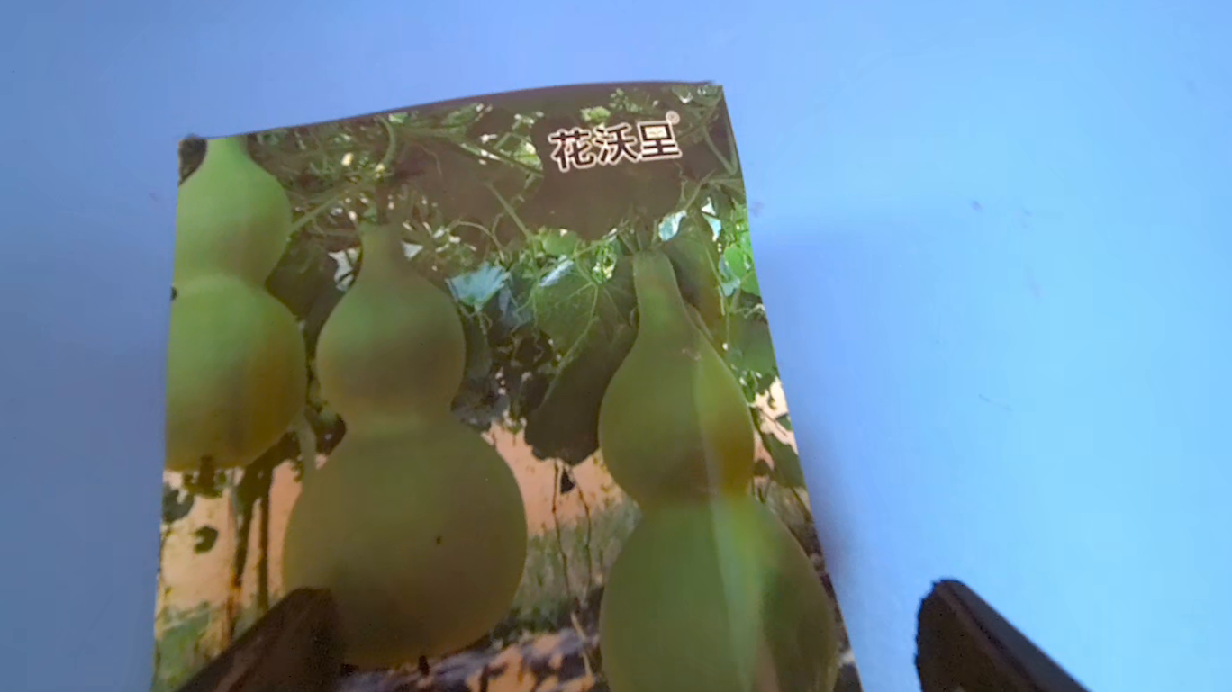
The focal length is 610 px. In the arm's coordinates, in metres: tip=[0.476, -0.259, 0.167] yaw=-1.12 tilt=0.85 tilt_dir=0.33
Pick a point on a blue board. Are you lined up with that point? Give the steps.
Blue board: at (1115, 108)
Spot straight below the gripper: (621, 609)
Gap right in the picture ≈ 0.127 m
Gap up in the picture ≈ 0.104 m
Picture right, in the arm's axes = (cos(yaw), sin(yaw)) = (cos(-1.12), sin(-1.12)) = (0.436, -0.900)
Picture up, in the arm's axes = (-sin(yaw), cos(yaw)) = (0.900, 0.436)
Move = gap right × picture right + gap up × picture up = 0.127 × (0.436, -0.900) + 0.104 × (0.900, 0.436) = (0.149, -0.069) m
New position = tip + move = (0.476, -0.259) + (0.149, -0.069) = (0.625, -0.328) m
Length of the move = √(0.149² + (-0.069)²) = 0.164 m
Lined up (within 0.02 m)? 0.164 ≥ 0.02, so no
